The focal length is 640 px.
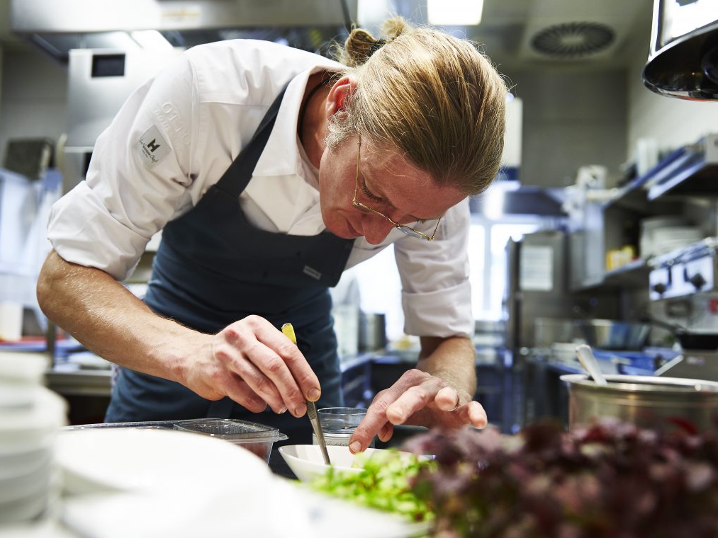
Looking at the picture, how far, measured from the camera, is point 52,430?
1.68ft

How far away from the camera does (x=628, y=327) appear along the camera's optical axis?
13.5 feet

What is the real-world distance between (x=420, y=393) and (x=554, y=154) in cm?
547

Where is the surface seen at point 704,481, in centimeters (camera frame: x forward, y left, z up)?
(41, -22, -14)

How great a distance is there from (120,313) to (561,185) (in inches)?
219

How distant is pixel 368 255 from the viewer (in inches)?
65.8

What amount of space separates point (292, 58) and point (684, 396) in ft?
3.65

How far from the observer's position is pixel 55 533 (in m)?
0.47

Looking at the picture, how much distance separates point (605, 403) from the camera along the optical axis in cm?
69

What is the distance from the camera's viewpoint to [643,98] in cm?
556

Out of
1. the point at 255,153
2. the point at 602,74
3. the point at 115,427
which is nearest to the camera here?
the point at 115,427

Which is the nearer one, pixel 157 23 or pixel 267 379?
pixel 267 379

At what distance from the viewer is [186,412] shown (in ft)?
4.78

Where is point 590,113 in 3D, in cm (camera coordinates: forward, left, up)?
(607, -220, 148)

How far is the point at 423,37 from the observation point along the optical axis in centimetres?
117

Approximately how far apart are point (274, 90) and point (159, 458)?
1.02m

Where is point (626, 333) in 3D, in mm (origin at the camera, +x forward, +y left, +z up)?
(4130, -1734, -421)

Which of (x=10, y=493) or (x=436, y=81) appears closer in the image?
(x=10, y=493)

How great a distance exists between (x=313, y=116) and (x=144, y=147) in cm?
38

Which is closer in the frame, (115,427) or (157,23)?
(115,427)

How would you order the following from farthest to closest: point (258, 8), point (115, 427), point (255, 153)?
1. point (258, 8)
2. point (255, 153)
3. point (115, 427)

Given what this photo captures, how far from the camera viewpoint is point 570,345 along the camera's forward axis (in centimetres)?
457

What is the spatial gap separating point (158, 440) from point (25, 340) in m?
5.28
